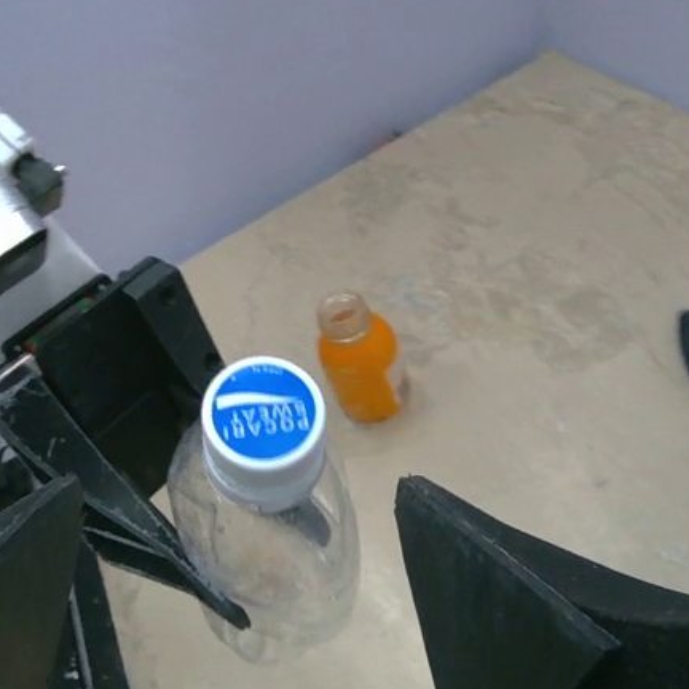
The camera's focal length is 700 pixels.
Horizontally, the small orange bottle located at (358, 343) is offset from the gripper to the right.
The forward offset of the small orange bottle located at (358, 343) from the gripper's fingertips along the tool axis is 29.3cm.
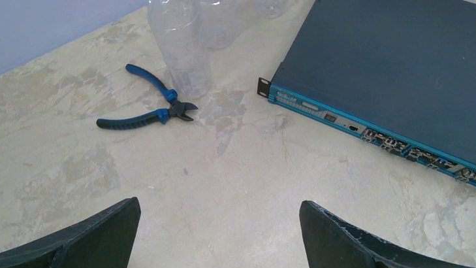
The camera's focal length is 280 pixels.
Horizontally, the bottle located at (174, 14) is offset from the gripper to the left.
The forward offset of the bottle located at (174, 14) from the gripper's fingertips along the tool axis is 24.2cm.
